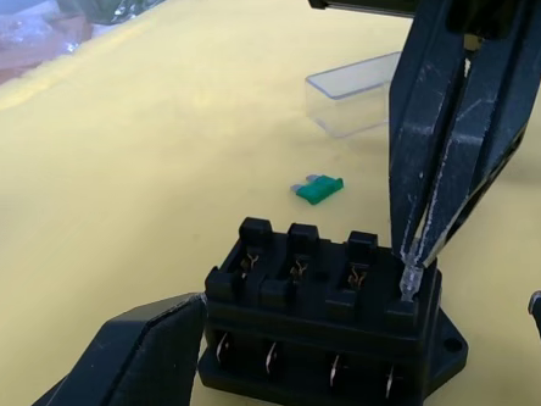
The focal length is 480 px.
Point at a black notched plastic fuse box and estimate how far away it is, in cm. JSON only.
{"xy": [328, 326], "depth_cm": 12.1}
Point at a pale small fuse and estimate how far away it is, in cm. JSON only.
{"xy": [408, 279], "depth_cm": 11.9}
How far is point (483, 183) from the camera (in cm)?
10.3
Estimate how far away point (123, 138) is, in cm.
28.0
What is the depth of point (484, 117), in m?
0.102
